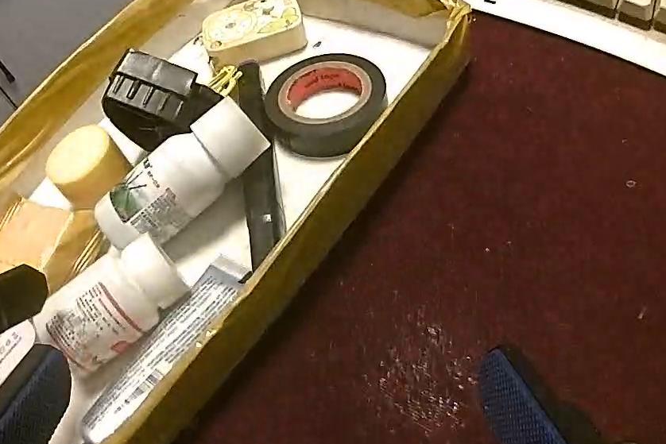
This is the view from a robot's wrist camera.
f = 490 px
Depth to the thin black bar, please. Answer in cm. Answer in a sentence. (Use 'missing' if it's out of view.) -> The distance between the lens and the thin black bar is 20.7 centimeters.
